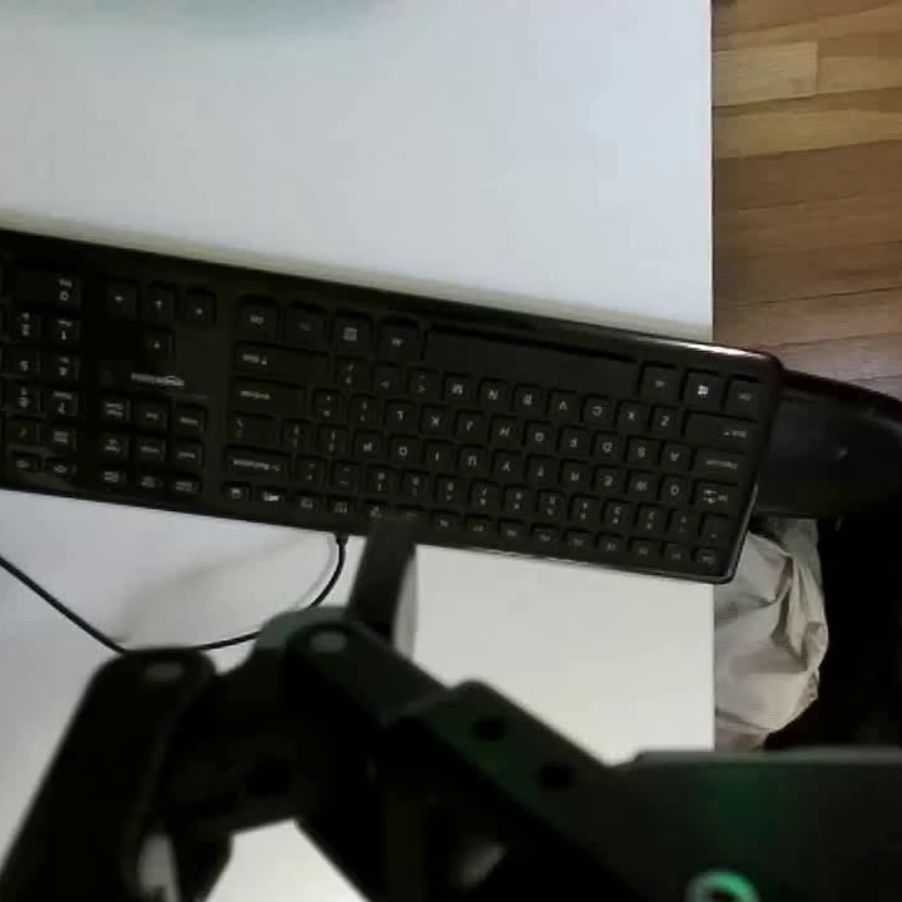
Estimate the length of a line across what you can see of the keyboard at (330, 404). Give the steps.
Real span ~ 13.5 cm
Opposite edges: (311, 528), (349, 285)
Span in pixels = sqrt((349 - 311)**2 + (528 - 285)**2) = 246 px
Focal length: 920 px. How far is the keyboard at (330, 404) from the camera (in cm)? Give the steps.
Depth = focal length * real span / span in pixels = 920 * 13.5 / 246 = 50.5 cm
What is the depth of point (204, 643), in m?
0.557
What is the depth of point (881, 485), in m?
0.620
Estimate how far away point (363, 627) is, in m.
0.121
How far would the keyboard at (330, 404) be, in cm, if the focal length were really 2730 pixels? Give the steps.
Depth = focal length * real span / span in pixels = 2730 * 13.5 / 246 = 149.8 cm
